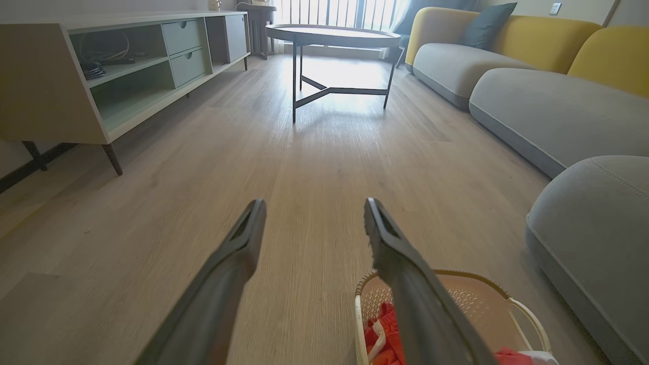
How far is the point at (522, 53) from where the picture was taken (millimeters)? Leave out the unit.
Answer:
1861
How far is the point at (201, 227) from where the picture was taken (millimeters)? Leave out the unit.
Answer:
761
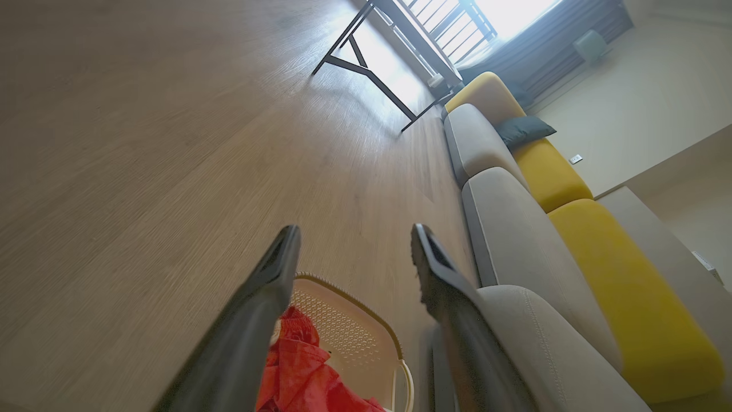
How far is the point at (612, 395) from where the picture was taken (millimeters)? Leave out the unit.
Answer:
605
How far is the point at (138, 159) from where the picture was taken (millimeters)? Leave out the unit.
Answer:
555
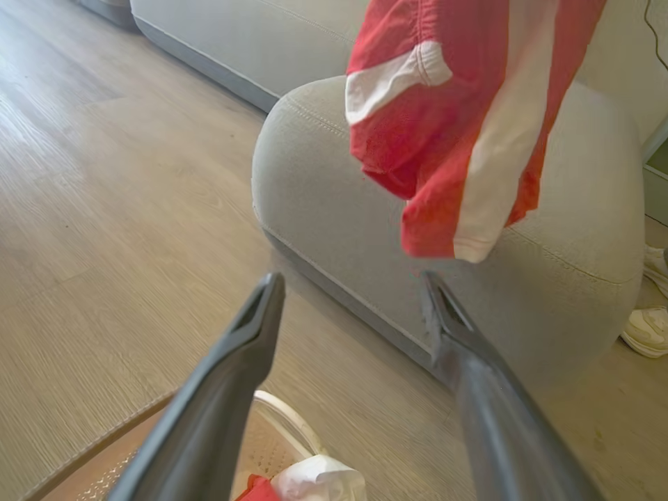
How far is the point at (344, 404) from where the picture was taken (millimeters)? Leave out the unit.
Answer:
539
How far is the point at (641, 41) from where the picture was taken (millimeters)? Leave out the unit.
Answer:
1179
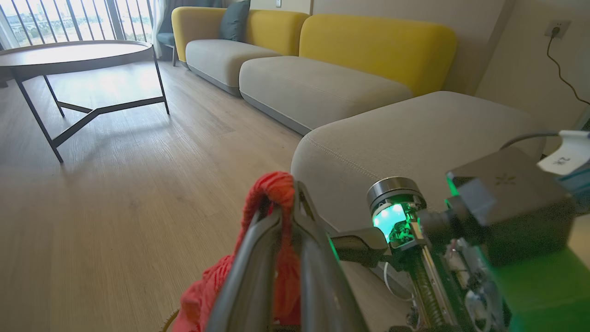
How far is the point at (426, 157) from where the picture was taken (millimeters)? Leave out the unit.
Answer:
589
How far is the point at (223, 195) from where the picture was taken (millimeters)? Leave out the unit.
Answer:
948
